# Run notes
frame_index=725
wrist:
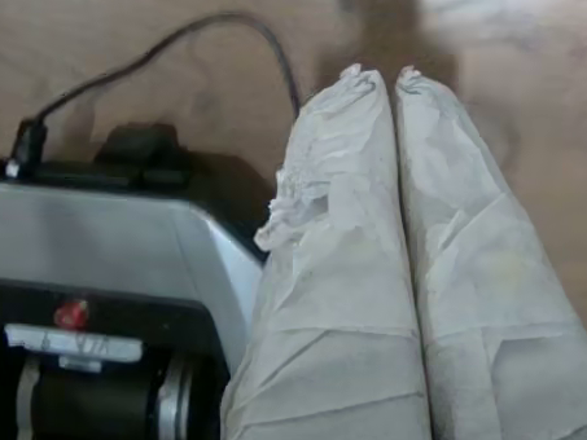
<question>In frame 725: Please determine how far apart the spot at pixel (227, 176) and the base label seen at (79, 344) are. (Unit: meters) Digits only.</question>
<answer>0.275</answer>
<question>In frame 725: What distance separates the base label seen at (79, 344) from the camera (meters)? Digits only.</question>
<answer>0.782</answer>
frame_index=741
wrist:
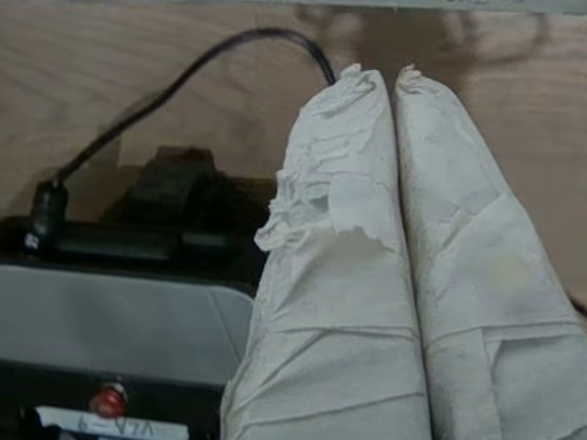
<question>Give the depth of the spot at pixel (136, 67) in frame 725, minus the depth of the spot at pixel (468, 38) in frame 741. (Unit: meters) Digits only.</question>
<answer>0.194</answer>
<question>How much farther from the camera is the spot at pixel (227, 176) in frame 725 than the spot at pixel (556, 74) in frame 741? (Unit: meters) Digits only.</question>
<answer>0.220</answer>
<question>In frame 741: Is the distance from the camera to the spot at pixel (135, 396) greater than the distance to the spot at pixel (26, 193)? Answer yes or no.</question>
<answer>no</answer>
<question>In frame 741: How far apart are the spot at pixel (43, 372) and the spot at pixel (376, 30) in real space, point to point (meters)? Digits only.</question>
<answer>0.416</answer>
